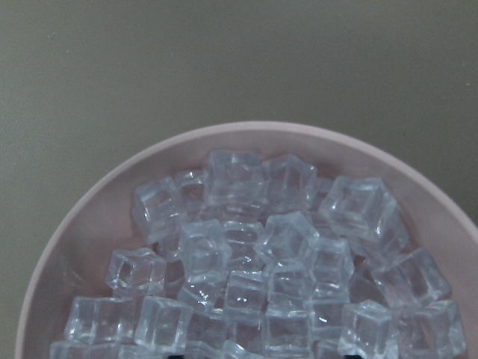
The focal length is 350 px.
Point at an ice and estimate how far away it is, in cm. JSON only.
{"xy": [97, 319], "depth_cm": 16.5}
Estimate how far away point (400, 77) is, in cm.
22.8
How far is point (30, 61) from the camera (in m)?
0.260
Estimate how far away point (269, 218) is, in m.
0.174
